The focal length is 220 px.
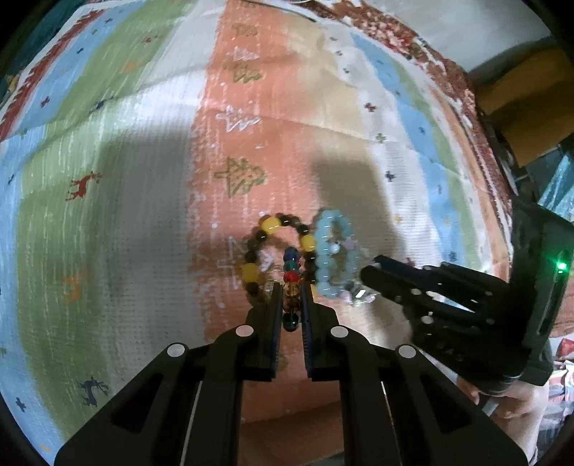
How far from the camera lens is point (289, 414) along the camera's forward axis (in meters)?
0.143

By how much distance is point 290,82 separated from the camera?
222 mm

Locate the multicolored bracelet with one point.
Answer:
[291,276]

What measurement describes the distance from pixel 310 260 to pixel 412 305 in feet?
0.292

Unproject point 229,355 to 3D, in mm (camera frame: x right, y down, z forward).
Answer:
(-20, 37, 60)

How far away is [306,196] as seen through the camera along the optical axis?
0.195 m

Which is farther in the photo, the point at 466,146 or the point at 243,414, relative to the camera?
the point at 466,146

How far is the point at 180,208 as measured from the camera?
5.83 inches

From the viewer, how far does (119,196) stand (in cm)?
12.9

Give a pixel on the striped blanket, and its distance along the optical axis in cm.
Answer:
[151,222], 13.7 cm

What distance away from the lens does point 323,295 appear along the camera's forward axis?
180mm

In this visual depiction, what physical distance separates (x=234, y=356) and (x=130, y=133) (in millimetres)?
192

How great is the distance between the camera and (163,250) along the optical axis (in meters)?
0.137

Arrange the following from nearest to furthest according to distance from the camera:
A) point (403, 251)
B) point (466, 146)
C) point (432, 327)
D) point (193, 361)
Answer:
point (193, 361)
point (432, 327)
point (403, 251)
point (466, 146)

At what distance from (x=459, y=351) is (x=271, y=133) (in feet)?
0.745

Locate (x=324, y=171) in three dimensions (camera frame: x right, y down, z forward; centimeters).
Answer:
(3.4, -6.5, 21.1)

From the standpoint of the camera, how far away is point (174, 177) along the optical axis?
0.150 m

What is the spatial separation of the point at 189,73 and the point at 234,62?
0.222ft

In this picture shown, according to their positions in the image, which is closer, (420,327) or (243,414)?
(420,327)
